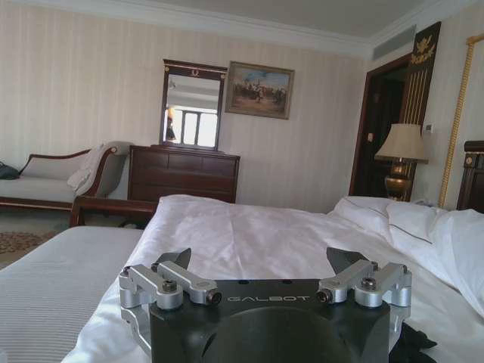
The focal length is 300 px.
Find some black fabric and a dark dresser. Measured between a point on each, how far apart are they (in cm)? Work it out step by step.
Black fabric: pixel (9, 173), depth ≈ 296.1 cm
Dark dresser: pixel (162, 170), depth ≈ 310.9 cm
Gap in the image plane ≈ 149.9 cm
Depth gap = 310.9 − 296.1 = 14.8 cm
Total distance = √(gap in the image plane² + depth gap²) = √(149.9² + 14.8²) = 150.6 cm
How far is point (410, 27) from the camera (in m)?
2.989
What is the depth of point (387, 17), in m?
3.083
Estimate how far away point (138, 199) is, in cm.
311.4
